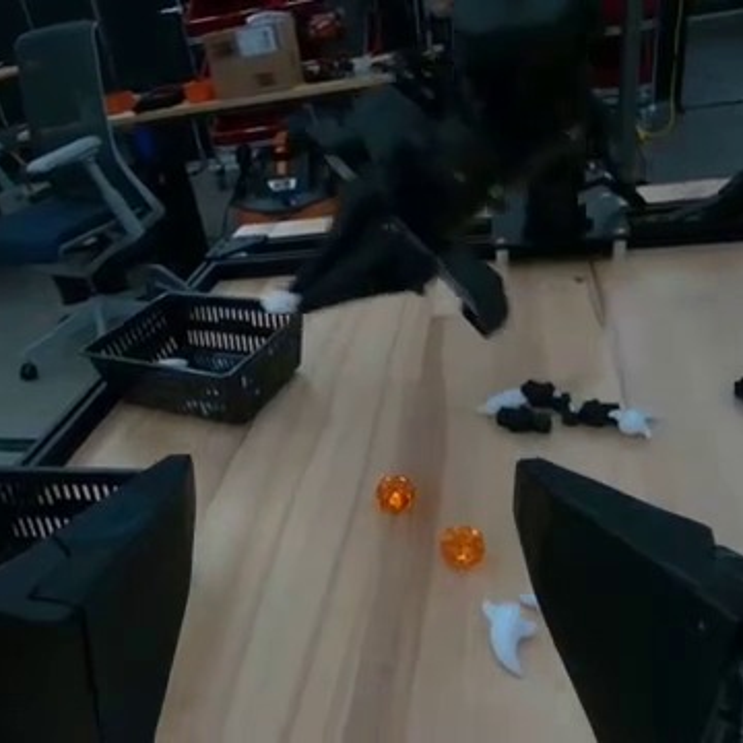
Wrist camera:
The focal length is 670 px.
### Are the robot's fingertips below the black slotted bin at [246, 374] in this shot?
Yes

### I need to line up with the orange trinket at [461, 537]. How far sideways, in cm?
Right: 6.0 cm

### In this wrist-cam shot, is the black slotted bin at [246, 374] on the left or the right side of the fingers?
Left

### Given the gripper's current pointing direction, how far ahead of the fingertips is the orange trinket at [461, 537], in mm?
204 mm

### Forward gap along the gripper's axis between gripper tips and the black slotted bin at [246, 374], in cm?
34.8 cm

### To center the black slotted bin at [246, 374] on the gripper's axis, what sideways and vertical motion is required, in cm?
Left: 6.8 cm / down: 10.4 cm

